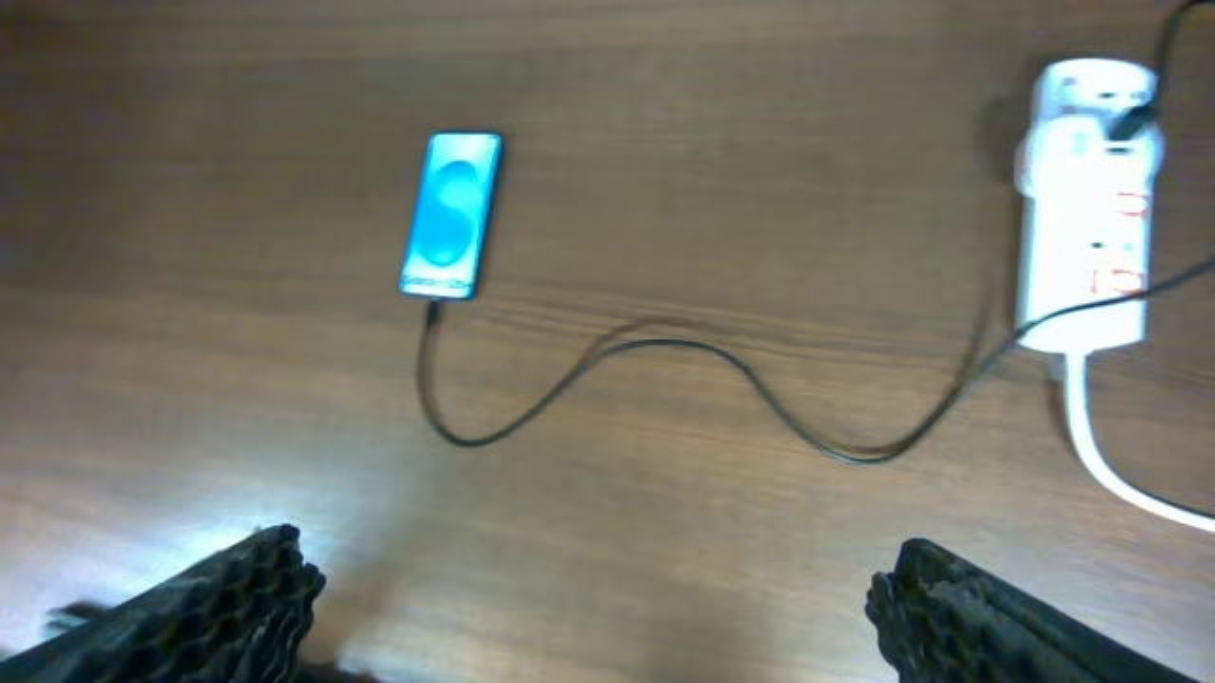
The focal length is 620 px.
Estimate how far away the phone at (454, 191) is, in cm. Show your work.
Real span ≈ 15.6 cm
Opposite edges: (435, 296), (465, 134)
Span in pixels = sqrt((465 - 435)^2 + (296 - 134)^2) = 165 px
Distance from the camera = focal length * real span / span in pixels = 620 * 15.6 / 165 = 58.6 cm
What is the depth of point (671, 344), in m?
0.503
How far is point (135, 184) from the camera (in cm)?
69.5
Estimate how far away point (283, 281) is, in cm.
61.7
